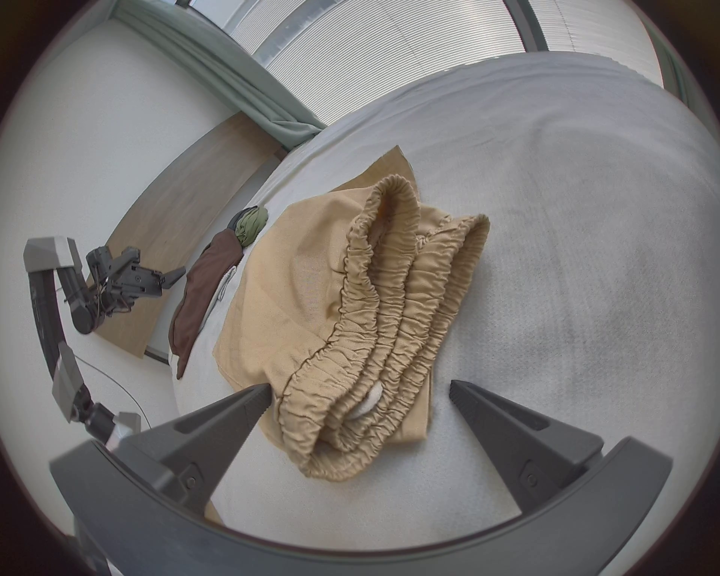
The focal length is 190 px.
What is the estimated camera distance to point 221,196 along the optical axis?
0.850 m

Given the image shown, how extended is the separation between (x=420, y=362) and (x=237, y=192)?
4.071ft

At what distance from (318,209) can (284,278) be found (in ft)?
0.225

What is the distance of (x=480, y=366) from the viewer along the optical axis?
7.7 cm

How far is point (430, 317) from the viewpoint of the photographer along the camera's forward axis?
87 millimetres

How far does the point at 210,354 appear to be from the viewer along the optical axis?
10.73 inches

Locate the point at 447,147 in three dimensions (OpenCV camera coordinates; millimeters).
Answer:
(96, -154, 172)

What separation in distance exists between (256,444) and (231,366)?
72mm

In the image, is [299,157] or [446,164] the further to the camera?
[299,157]

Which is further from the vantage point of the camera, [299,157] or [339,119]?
[339,119]

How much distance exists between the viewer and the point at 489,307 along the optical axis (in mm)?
86

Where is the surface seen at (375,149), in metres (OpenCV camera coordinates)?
(0.028, -0.233, 0.282)

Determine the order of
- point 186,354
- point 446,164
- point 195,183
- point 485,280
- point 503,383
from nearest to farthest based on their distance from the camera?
1. point 503,383
2. point 485,280
3. point 446,164
4. point 186,354
5. point 195,183

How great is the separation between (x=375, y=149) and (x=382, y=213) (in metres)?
0.270

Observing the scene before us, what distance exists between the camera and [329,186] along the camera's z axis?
0.301 m

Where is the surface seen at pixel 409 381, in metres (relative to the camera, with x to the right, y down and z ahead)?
(0.024, 0.043, 0.084)

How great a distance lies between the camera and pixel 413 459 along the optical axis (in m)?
0.071

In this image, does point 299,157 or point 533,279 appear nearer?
point 533,279

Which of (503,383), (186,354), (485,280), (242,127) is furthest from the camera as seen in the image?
(242,127)

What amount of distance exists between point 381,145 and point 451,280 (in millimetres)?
298

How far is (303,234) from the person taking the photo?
165mm

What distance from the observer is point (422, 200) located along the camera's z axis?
0.154 metres

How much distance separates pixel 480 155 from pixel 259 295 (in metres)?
0.229
